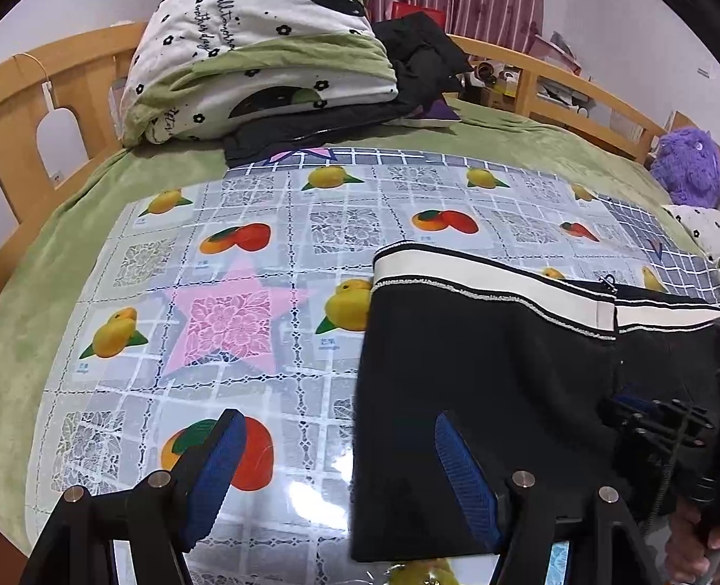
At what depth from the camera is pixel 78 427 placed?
6.77 inches

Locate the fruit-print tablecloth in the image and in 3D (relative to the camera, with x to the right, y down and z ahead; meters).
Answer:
(242, 261), at (-0.121, -0.034, 0.318)

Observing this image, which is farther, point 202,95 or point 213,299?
point 202,95

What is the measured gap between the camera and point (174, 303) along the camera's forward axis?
27.6 cm

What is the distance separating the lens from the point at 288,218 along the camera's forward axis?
1.217 ft

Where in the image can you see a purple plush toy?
[691, 167]

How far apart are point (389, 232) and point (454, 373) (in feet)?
0.661

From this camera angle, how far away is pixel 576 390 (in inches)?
7.35

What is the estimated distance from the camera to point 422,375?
0.639 feet

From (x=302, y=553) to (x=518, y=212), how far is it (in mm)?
474

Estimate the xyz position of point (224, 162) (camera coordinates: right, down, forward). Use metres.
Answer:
(-0.238, -0.242, 0.511)

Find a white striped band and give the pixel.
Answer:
[485,279]

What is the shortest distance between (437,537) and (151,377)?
242 millimetres

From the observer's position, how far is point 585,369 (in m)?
0.198

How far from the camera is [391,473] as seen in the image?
15.2cm

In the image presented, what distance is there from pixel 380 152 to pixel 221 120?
31.7 cm

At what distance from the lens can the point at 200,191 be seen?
1.380ft

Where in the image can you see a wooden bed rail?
(7, 141)

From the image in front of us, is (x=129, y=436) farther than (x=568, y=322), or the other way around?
(x=568, y=322)

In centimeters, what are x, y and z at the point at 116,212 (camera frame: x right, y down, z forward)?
(-39.0, -14.5, 40.3)

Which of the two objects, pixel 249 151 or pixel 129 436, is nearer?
pixel 129 436
